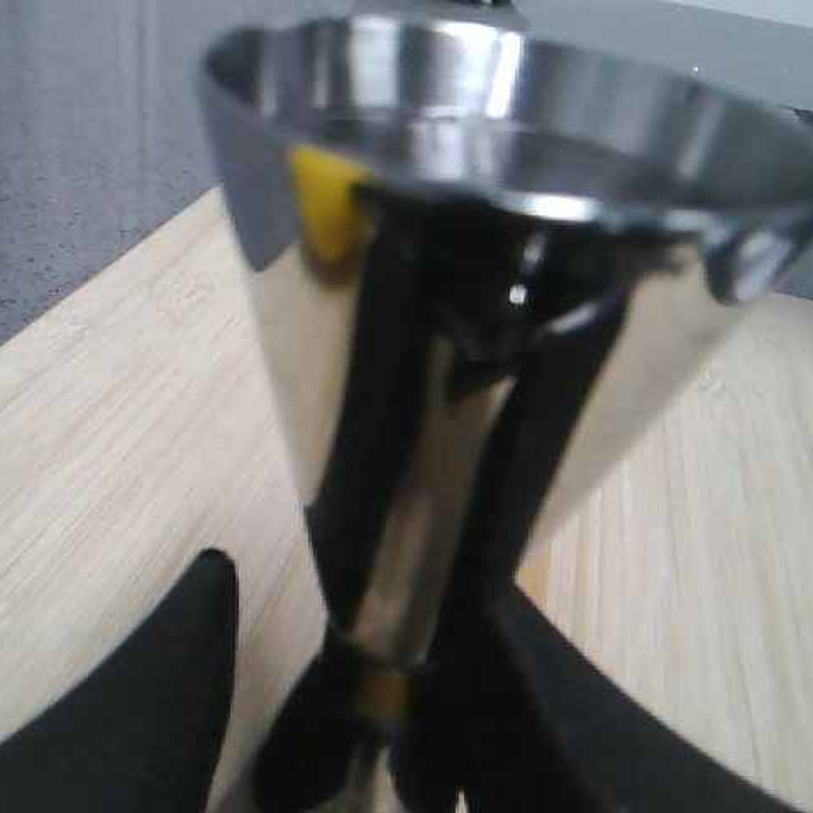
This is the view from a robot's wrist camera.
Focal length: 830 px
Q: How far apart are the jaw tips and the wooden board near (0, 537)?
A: 8.8 cm in a straight line.
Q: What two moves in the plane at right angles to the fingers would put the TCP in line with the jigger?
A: It needs 0.9 cm right and 6.3 cm up.
